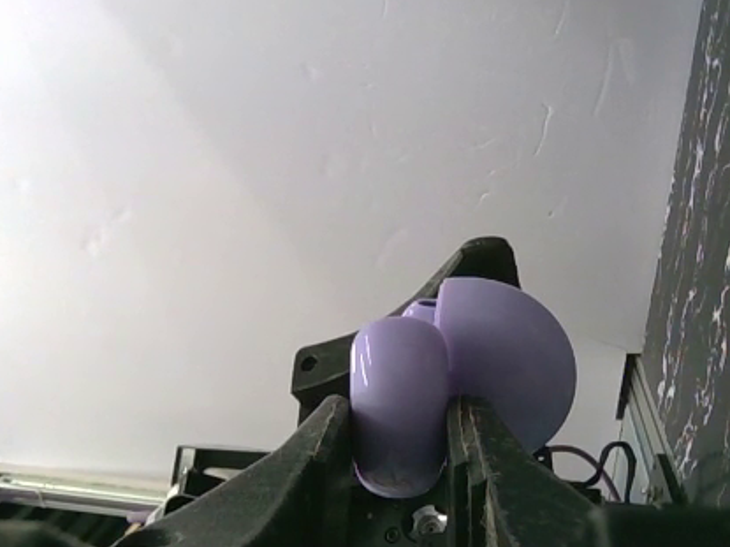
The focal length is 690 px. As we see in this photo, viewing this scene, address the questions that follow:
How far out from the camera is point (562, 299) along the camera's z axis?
32.54 inches

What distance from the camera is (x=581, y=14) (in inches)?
28.60

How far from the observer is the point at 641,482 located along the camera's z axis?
722 mm

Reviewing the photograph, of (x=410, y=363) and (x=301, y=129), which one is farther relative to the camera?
(x=301, y=129)

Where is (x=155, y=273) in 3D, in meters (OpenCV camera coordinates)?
(-0.271, 0.002, 0.939)

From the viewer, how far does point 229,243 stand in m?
0.902

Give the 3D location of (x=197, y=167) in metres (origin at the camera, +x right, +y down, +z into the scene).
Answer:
(-0.200, -0.127, 0.878)

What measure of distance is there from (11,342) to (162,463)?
0.271 metres

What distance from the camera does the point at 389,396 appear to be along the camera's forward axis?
0.129 m

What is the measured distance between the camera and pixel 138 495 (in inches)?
40.45

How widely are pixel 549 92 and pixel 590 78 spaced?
4.5 cm

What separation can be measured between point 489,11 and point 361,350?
690 mm

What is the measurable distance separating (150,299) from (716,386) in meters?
0.716

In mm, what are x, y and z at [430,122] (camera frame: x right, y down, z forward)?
(75, -171, 798)

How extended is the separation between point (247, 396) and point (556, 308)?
0.440 m

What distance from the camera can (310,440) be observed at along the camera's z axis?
0.111m

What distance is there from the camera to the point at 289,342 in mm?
928

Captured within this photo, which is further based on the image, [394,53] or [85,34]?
[85,34]

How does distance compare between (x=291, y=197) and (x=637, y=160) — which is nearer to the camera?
(x=637, y=160)

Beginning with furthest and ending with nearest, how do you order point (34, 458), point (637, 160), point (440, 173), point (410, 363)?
1. point (34, 458)
2. point (440, 173)
3. point (637, 160)
4. point (410, 363)

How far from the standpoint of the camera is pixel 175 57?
2.761 feet

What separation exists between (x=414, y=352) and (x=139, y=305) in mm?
885

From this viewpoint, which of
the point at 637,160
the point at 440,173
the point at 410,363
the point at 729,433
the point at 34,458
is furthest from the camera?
the point at 34,458
